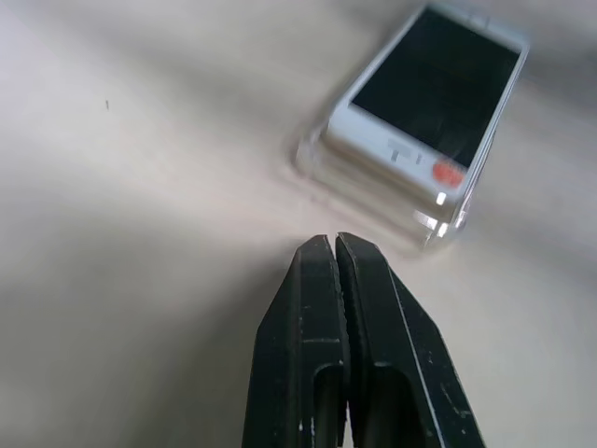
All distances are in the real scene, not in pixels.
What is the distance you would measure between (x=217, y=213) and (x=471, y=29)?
15.1 cm

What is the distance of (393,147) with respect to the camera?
0.12 meters

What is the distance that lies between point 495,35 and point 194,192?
16.2 centimetres

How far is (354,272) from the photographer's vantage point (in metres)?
0.07

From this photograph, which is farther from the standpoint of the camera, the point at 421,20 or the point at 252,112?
the point at 421,20

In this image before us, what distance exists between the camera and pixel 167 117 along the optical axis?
0.397ft

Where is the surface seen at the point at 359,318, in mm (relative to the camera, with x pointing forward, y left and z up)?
(63, -10, -16)

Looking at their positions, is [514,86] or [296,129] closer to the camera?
[296,129]

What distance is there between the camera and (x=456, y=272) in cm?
11.5

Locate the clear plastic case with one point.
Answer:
(372, 191)

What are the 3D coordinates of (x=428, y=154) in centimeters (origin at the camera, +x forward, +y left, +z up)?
(12.2, -4.3, 2.4)

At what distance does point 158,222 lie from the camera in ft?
0.34

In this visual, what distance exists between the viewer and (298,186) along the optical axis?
0.12m

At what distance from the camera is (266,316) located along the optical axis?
0.07m

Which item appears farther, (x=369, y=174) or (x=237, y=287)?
(x=369, y=174)

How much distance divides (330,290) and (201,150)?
7.2 centimetres

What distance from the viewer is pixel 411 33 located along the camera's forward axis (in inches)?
6.24
